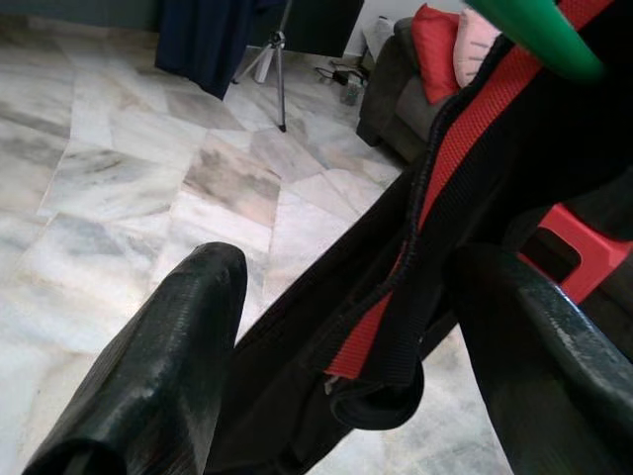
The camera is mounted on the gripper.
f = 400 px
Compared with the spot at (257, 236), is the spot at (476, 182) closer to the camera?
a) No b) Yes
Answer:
b
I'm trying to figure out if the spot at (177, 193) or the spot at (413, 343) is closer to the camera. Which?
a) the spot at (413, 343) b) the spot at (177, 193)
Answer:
a
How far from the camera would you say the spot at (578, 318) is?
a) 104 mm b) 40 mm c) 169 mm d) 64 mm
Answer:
d
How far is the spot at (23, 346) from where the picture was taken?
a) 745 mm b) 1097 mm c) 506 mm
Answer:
a
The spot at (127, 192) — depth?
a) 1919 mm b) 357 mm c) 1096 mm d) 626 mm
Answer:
c
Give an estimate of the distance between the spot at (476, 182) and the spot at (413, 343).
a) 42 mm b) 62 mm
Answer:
a
